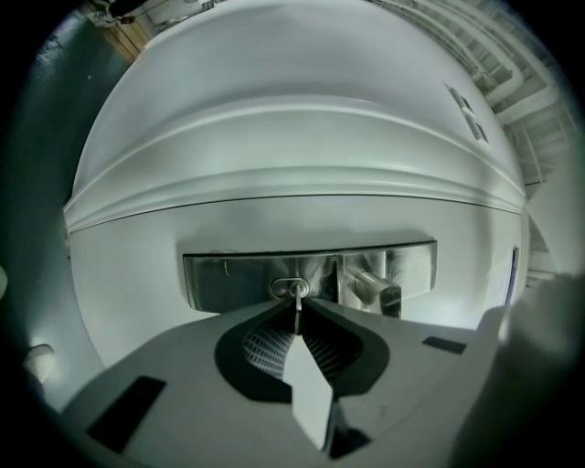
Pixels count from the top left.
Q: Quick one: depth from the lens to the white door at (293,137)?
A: 13.1 cm
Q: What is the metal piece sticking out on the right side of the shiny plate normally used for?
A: It is a handle, used for opening and closing a door.
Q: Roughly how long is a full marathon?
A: A marathon is about 42.2 kilometres, or 26.2 miles, long.
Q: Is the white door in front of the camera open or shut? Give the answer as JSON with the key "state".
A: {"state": "shut"}
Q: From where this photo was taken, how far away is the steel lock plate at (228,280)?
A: 13.4 cm
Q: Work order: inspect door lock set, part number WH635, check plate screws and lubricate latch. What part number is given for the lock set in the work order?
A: Part number WH635
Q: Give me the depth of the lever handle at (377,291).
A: 8.8 cm
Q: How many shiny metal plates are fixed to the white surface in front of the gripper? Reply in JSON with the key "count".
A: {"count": 1}
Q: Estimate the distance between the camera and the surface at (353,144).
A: 13.1 cm
